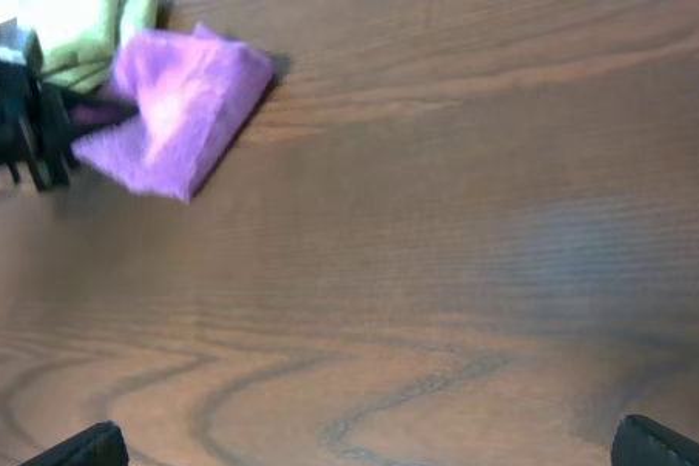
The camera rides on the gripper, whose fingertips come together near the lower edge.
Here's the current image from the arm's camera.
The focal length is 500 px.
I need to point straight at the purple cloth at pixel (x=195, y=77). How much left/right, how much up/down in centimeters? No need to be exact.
Left 14 cm / up 5 cm
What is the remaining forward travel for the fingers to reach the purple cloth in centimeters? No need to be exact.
37 cm
